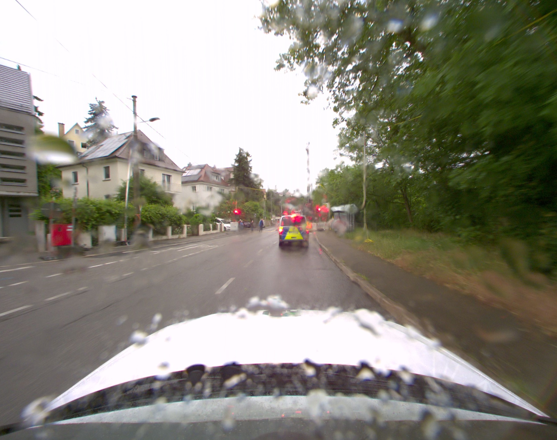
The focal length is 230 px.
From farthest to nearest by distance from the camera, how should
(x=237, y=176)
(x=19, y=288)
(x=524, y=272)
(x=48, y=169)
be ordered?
(x=237, y=176), (x=48, y=169), (x=19, y=288), (x=524, y=272)

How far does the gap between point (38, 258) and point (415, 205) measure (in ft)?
49.1

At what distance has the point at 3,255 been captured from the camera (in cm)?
918

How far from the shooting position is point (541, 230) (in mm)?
3886

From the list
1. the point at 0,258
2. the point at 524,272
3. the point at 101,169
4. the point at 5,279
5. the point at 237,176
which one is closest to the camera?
the point at 524,272

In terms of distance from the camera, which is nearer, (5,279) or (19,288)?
(19,288)

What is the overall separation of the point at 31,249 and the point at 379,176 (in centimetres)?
2071

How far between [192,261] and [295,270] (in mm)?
4107

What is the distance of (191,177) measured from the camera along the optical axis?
43.8m

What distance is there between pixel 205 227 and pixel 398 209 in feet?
68.4

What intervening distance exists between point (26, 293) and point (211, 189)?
42.7 m

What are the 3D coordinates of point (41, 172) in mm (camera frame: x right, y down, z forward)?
(-17791, -3516, 17432)

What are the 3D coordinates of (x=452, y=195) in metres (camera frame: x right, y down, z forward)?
(5.16, -0.72, 6.92)

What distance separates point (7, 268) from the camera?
710 cm

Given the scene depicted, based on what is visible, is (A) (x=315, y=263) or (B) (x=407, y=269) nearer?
(B) (x=407, y=269)

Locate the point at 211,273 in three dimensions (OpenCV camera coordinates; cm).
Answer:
(-193, 153, 668)

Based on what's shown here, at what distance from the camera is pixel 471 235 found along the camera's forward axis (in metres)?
5.87

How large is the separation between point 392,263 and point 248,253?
20.5 ft

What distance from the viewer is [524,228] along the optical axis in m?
4.90

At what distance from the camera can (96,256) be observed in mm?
10014

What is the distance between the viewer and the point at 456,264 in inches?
214

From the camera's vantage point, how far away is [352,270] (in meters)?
6.47

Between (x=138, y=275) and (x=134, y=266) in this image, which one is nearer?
(x=138, y=275)
